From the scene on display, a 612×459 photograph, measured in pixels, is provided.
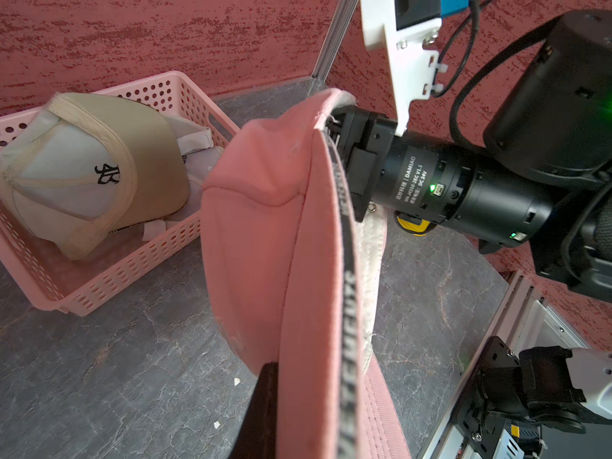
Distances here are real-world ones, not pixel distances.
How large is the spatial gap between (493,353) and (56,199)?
764 millimetres

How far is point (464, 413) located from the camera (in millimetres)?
436

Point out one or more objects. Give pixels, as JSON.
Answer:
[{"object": "pink band", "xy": [310, 357]}]

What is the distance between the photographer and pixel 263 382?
0.250 feet

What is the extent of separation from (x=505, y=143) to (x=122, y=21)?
526 mm

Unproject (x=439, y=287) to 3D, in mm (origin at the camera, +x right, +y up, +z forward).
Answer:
(272, -111, 557)

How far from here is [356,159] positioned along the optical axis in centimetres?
16.6

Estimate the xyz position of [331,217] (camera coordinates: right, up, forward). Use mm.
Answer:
(7, 3, 75)

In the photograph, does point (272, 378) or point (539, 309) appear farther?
point (539, 309)

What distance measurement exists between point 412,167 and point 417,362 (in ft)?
1.291

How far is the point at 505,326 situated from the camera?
22.47 inches

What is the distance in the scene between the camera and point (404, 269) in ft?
1.785

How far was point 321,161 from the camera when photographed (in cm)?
9.4

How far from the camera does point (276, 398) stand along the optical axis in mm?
72

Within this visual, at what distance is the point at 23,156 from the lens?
32.5 centimetres

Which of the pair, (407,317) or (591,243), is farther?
(407,317)

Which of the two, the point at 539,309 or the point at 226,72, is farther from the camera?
the point at 539,309

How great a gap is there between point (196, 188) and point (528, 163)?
1.381ft
